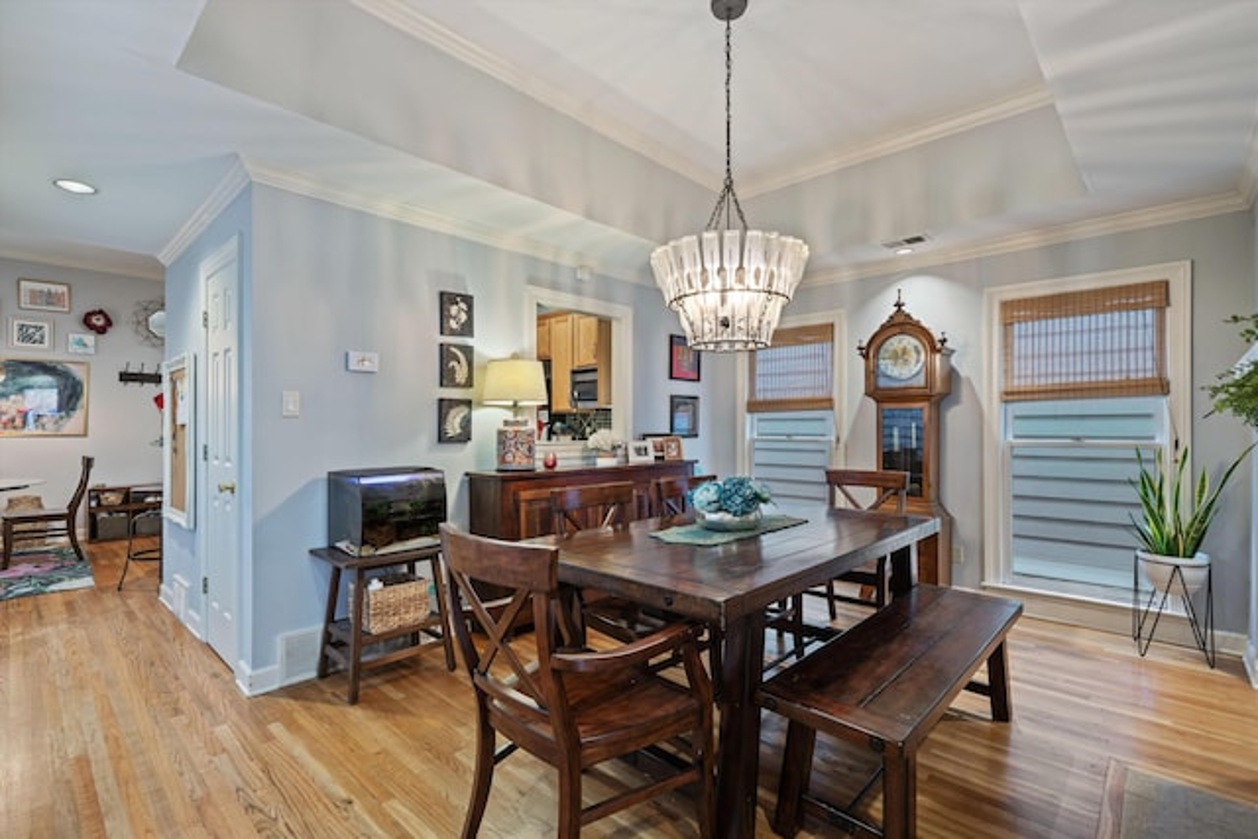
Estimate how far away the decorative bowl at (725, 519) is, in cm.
252.3
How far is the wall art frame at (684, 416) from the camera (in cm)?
516.4
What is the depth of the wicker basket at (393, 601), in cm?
289.6
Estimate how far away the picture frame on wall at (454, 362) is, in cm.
362.5
